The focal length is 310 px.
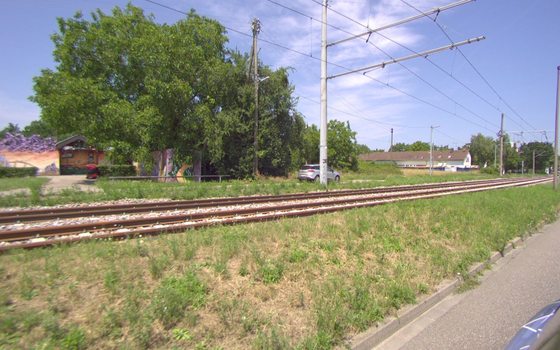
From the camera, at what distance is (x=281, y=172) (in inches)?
1020

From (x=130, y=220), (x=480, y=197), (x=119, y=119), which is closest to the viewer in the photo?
(x=130, y=220)

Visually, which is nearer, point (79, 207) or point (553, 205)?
point (79, 207)

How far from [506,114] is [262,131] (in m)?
49.9

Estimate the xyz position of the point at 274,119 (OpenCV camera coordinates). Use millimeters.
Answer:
(-407, -4252, 24660)

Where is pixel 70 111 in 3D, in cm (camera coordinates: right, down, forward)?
(-1354, -398, 2021)

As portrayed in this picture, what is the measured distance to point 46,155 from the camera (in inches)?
1456

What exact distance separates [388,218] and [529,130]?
59126 millimetres

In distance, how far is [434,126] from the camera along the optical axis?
1927 inches

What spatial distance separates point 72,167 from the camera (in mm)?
39439

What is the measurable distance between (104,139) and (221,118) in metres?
8.02

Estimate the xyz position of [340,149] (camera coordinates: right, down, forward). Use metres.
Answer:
(9.12, -3.74, 46.89)

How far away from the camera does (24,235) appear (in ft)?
16.6

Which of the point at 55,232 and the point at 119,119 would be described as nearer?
the point at 55,232

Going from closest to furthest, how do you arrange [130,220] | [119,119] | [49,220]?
1. [130,220]
2. [49,220]
3. [119,119]

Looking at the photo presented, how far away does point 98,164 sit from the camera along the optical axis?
33570mm

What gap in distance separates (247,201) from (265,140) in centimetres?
1457

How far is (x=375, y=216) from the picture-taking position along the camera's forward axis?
5.98m

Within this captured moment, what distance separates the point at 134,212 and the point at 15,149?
3847 cm

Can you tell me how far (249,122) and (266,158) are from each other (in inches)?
128

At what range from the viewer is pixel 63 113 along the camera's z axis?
20916mm

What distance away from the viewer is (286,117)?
2419 centimetres

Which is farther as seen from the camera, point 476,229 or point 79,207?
point 79,207
